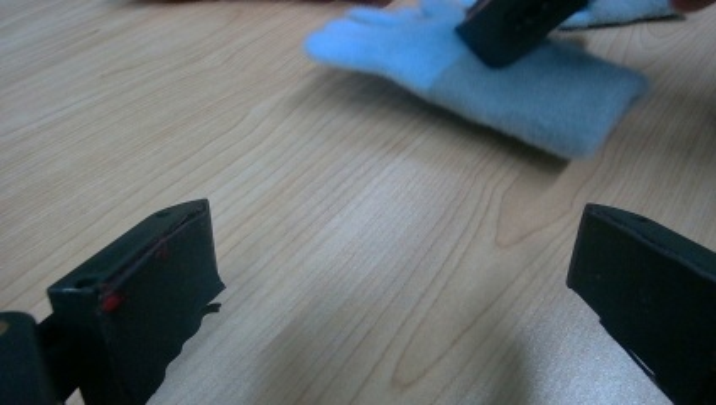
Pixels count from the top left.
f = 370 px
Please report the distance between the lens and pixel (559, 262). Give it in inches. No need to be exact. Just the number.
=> 5
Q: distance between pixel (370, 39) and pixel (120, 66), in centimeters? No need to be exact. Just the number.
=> 15
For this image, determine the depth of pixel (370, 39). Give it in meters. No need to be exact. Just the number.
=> 0.16
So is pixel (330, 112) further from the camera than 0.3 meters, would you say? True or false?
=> false
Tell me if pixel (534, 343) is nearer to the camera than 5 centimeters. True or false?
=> false
